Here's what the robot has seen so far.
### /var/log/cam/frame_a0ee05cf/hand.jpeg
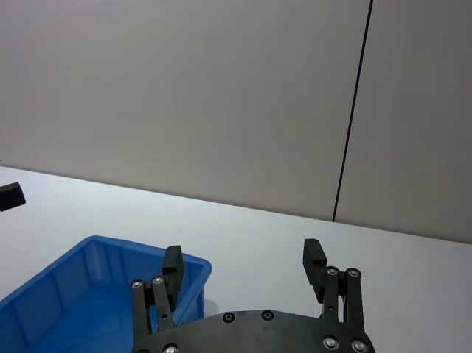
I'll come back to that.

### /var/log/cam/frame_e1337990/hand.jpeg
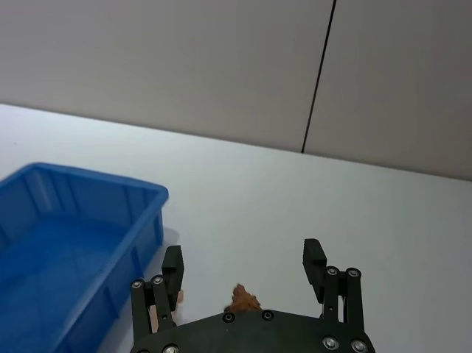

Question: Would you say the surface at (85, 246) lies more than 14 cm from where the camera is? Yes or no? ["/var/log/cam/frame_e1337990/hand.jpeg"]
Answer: Yes.

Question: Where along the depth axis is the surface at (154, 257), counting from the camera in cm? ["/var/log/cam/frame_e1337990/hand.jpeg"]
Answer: About 32.6 cm from the camera.

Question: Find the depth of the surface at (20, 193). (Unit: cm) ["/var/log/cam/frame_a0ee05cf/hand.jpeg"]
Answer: It's roughly 23.1 cm from the lens.

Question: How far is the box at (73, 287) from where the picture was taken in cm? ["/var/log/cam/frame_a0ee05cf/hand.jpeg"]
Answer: 35.7 cm from the camera.

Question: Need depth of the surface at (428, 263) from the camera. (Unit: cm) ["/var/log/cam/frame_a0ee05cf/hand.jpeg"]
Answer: That's 45.2 cm.

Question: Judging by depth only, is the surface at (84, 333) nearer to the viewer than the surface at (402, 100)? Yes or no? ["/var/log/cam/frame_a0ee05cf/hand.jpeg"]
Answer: Yes.

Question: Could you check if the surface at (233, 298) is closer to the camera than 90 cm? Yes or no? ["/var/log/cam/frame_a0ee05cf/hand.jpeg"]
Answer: Yes.

